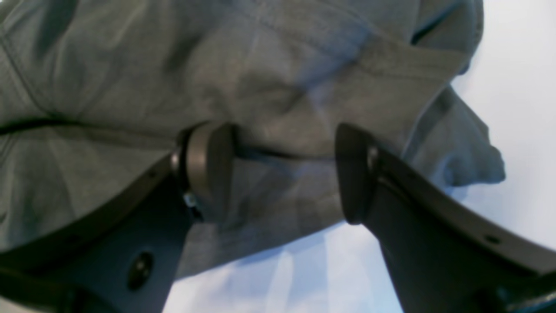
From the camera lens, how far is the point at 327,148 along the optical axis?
0.383 ft

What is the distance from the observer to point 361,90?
0.385 feet

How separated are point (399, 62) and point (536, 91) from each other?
0.17 m

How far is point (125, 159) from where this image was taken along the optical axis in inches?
4.36

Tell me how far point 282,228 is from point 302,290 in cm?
5.0

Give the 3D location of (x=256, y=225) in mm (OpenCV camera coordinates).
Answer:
(-11, 34, 116)

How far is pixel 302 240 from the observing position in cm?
14.0

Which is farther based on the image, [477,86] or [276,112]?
[477,86]

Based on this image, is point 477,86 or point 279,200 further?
point 477,86

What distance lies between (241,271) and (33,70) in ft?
0.44

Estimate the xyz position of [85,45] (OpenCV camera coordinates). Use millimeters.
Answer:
(-82, -47, 100)

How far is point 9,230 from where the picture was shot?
98 millimetres

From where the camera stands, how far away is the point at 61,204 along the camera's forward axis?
0.344ft

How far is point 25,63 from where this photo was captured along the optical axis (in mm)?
99

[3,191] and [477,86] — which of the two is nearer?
[3,191]

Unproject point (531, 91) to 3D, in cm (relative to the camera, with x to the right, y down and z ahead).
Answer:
(20.5, -5.3, 18.9)

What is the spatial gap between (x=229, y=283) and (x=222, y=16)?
0.14 metres

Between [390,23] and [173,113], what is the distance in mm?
117

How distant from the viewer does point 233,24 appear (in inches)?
4.58

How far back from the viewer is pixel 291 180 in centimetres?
12.0

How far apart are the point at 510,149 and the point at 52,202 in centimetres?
28.9
